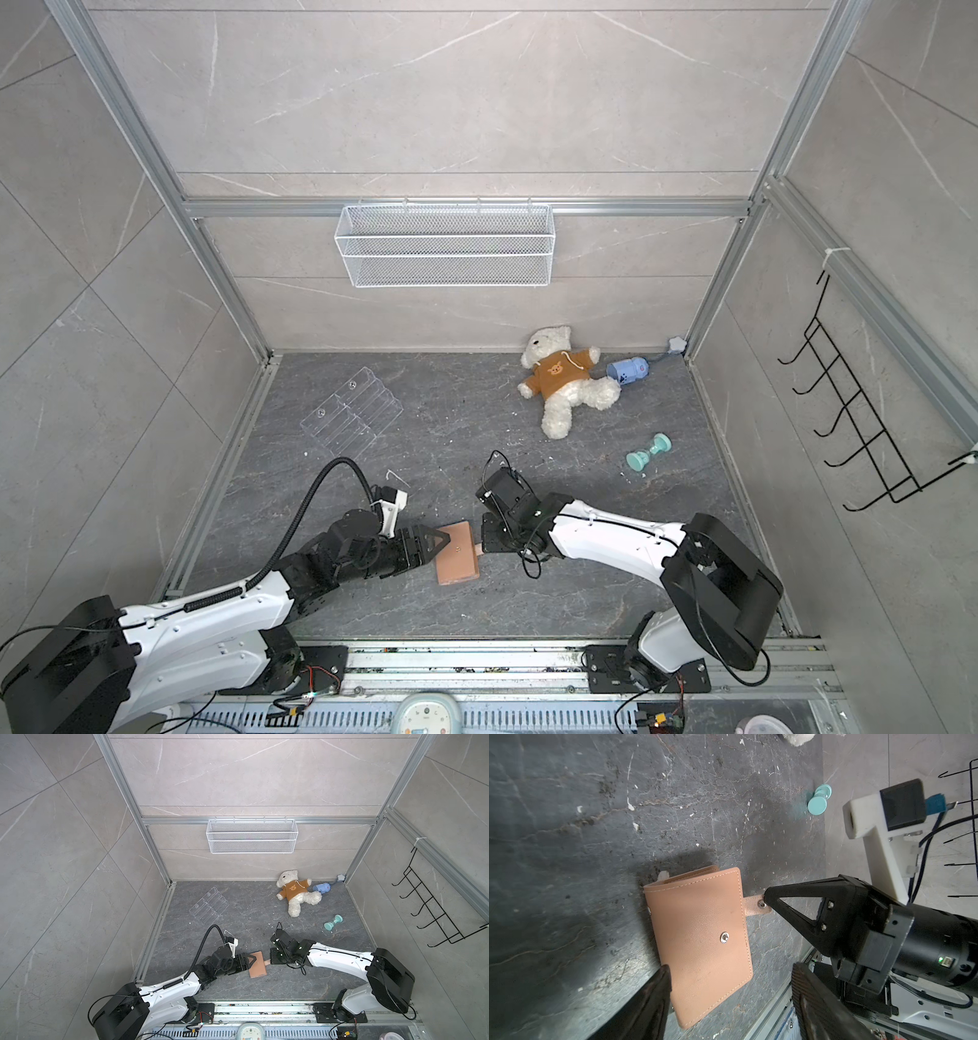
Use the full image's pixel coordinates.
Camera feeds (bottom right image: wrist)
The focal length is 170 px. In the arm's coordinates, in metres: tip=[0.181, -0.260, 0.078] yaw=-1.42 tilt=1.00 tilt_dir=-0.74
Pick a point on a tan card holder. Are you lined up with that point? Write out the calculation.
Tan card holder: at (700, 930)
Spot straight below the gripper: (681, 959)
Gap right in the picture ~ 0.013 m
Gap up in the picture ~ 0.017 m
Picture right, in the arm's axes = (cos(yaw), sin(yaw)) = (cos(-1.42), sin(-1.42)) = (0.150, -0.989)
Picture up, in the arm's axes = (-sin(yaw), cos(yaw)) = (0.989, 0.150)
Move = gap right * picture right + gap up * picture up = 0.013 * (0.150, -0.989) + 0.017 * (0.989, 0.150) = (0.019, -0.010) m
Target = tip + move = (0.181, -0.260) + (0.019, -0.010) = (0.200, -0.270) m
Distance to move = sqrt(0.019**2 + (-0.010)**2) = 0.021 m
Lined up (within 0.02 m)? 0.021 >= 0.02, so no
